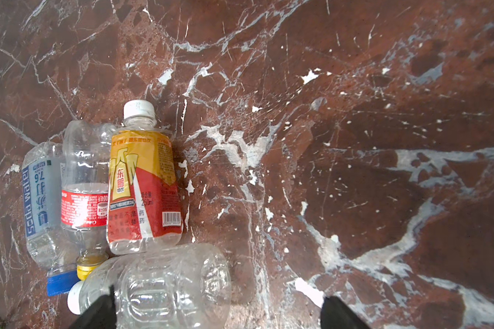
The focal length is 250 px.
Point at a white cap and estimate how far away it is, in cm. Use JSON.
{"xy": [136, 107], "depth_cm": 24.3}
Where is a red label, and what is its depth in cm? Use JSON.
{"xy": [85, 208], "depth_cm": 24.4}
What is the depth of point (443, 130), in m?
0.160
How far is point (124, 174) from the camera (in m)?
0.212
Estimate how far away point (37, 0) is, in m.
0.470
